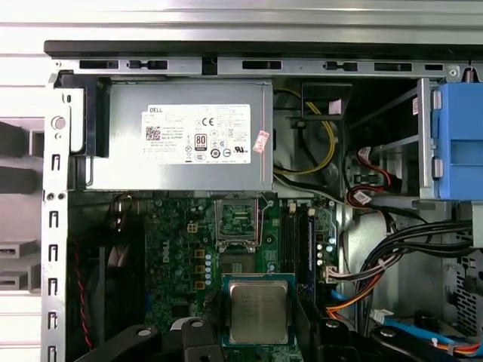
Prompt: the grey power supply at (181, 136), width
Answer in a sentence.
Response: It's about 7.8 cm across.

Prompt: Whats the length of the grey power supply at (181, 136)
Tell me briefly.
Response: 11.6 cm end to end.

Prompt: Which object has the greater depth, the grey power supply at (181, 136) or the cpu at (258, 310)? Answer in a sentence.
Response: The grey power supply is the farther one.

